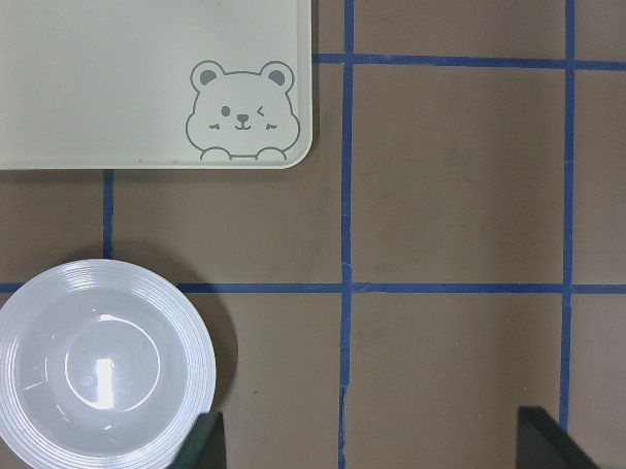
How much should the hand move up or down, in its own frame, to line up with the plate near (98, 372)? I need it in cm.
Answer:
It's 10.5 centimeters down in the gripper's frame.
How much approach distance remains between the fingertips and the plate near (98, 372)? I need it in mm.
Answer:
That'd be 316 millimeters.
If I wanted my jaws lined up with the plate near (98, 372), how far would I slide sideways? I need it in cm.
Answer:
About 25.0 centimeters left.
